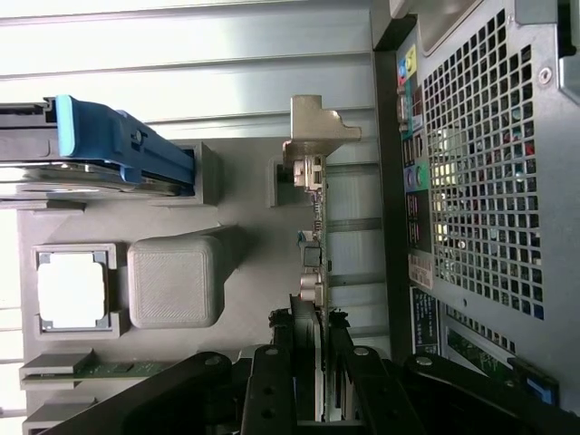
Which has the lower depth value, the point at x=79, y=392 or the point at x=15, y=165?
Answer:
point at x=15, y=165
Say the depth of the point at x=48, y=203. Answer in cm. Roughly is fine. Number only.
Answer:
21
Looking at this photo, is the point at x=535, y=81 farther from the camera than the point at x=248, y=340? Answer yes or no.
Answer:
no
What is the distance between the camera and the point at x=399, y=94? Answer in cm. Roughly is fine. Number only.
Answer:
23
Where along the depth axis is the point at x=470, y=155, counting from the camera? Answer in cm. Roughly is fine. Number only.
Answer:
16
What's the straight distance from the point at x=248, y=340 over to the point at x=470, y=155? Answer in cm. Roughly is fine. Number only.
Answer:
19
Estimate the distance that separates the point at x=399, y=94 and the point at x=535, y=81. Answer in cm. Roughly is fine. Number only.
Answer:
12
